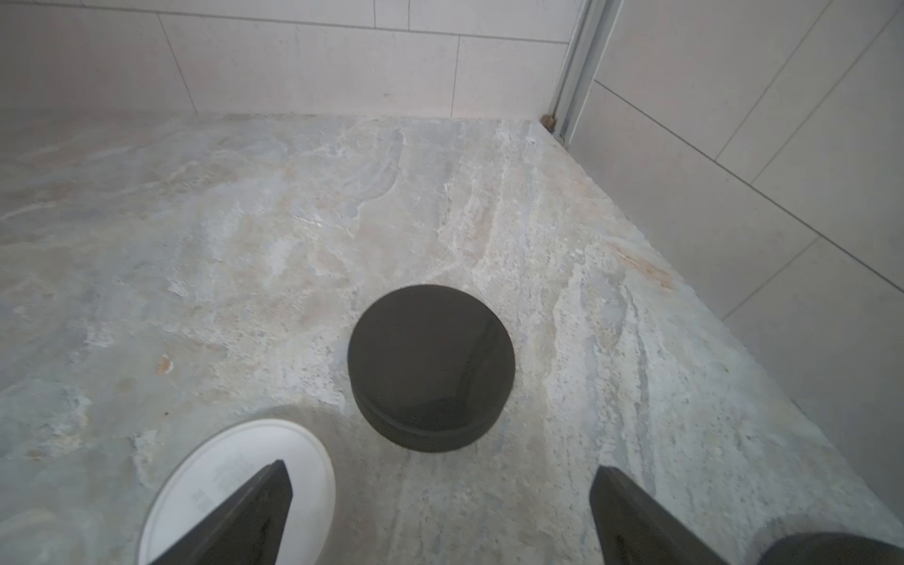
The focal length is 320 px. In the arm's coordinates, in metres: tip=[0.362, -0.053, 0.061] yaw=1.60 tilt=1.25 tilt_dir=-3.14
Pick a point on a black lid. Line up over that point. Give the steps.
Black lid: at (431, 354)
Where the gripper would land: (431, 521)
Error right in the image ~ -0.003 m
Error up in the image ~ 0.065 m
Image right, in the arm's axes = (cos(yaw), sin(yaw)) = (cos(1.60), sin(1.60)) = (-0.029, 1.000)
Image up, in the arm's axes = (-sin(yaw), cos(yaw)) = (-1.000, -0.029)
Move = error right * image right + error up * image up = -0.003 * (-0.029, 1.000) + 0.065 * (-1.000, -0.029) = (-0.065, -0.005) m
New position = tip + move = (0.362, -0.053) + (-0.065, -0.005) = (0.297, -0.058) m
Length of the move = sqrt((-0.065)**2 + (-0.005)**2) = 0.065 m
Lined up before moving (within 0.02 m)? 0.065 >= 0.02, so no
